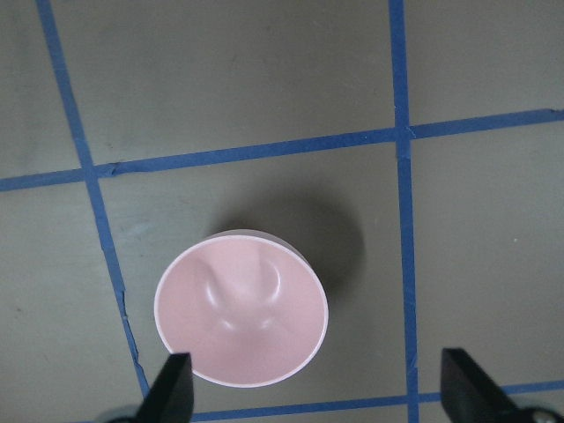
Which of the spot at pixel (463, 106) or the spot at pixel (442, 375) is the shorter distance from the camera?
spot at pixel (442, 375)
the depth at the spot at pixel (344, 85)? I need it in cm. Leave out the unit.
28.7
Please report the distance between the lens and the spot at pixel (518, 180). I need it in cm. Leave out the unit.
30.4
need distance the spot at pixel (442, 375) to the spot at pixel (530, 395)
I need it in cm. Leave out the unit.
29.1
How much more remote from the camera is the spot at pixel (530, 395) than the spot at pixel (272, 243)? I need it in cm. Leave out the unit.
9.8
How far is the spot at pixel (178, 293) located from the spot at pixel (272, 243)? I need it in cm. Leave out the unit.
9.1
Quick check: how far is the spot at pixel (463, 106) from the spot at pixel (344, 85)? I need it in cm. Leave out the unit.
8.6
